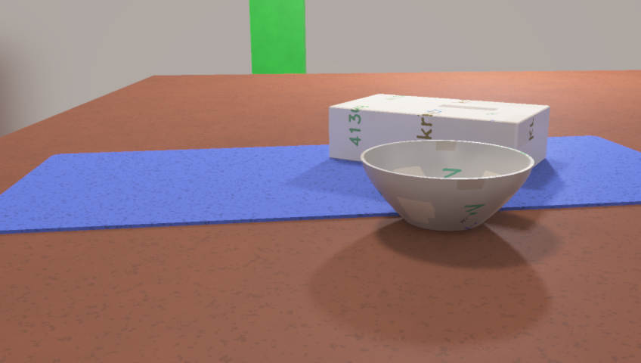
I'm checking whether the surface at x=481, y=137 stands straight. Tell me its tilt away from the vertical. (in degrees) 0
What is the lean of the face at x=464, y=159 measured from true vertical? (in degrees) 30
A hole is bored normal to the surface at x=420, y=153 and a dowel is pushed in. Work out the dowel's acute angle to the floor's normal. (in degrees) 64
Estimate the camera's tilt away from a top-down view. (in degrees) 75
